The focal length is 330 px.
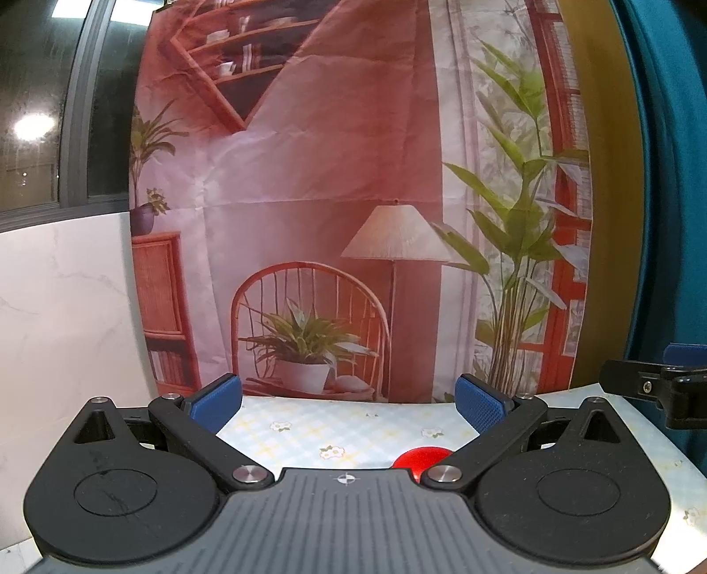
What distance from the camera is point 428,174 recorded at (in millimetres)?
658

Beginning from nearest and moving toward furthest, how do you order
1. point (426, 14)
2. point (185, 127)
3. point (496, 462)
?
point (496, 462) < point (426, 14) < point (185, 127)

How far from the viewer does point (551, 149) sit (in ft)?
1.96

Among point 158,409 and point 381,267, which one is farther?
point 381,267

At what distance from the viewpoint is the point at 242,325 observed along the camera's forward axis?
31.94 inches

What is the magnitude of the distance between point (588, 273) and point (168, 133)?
3.693ft

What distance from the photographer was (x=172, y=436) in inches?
2.89

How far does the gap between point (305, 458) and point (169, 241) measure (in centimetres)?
63.7

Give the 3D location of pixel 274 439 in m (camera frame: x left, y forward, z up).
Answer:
(0.139, 0.592, -0.276)

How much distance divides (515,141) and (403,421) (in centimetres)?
64.8

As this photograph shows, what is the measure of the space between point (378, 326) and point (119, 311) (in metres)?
0.84

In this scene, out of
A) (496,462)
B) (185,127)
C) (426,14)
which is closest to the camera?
(496,462)

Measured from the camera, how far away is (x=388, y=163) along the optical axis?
0.67 meters

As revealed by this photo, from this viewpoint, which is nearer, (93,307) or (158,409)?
(158,409)

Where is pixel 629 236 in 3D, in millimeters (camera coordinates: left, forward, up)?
(-729, 619, 155)

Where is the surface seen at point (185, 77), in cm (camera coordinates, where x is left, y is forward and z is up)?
(43.1, 67.5, 58.6)

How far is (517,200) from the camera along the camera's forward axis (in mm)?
639

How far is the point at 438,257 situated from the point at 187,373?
2.459ft

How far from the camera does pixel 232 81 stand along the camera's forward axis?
663mm

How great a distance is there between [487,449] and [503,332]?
724 millimetres

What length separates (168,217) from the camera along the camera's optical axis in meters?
0.78

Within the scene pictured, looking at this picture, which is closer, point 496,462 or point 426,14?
point 496,462

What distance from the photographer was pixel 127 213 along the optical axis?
36.63 inches
